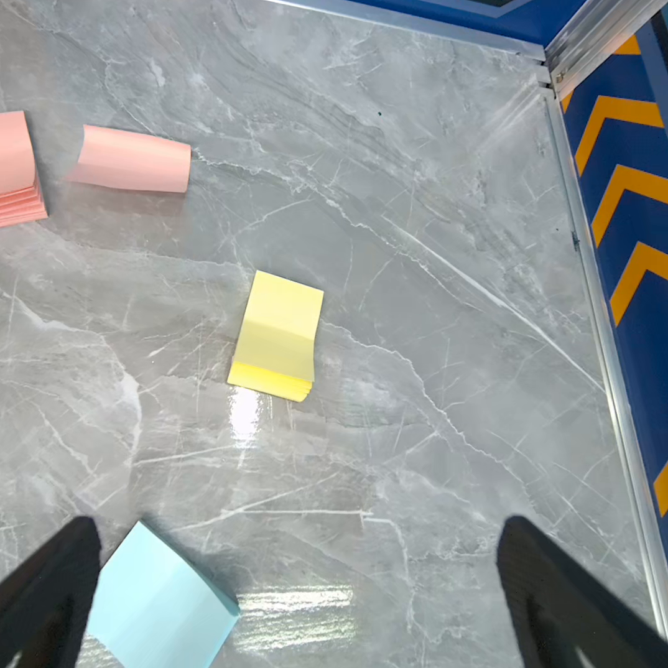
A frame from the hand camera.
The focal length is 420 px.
Prompt: What's the forward offset of the thin pink paper page at (127, 160) from the fingertips along the tool axis? [m] Just the number.
Response: 0.248

Prompt: to point at the thin pink paper page at (127, 160) how must the gripper move in left right and up down
[m]
Response: 0.126 to the left and 0.038 up

